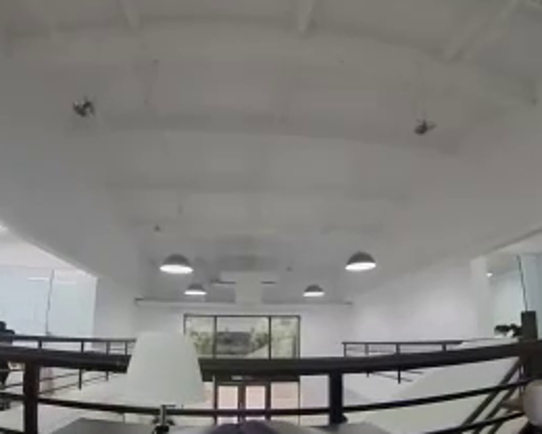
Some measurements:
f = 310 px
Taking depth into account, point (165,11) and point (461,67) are 2.64 m apart.
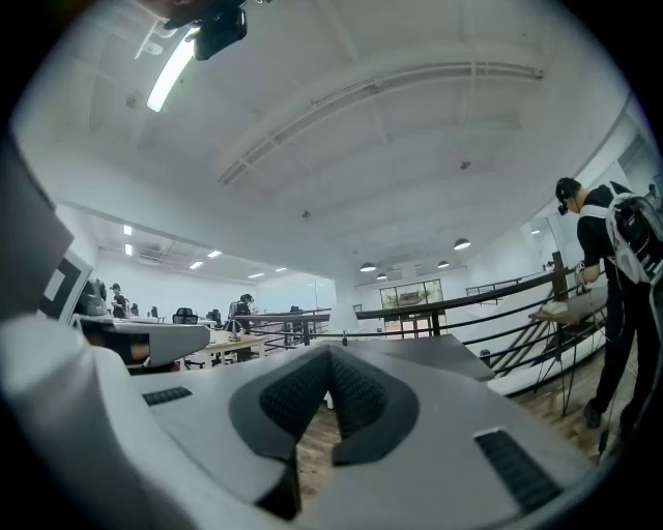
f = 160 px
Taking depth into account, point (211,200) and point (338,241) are 3.75 m apart.
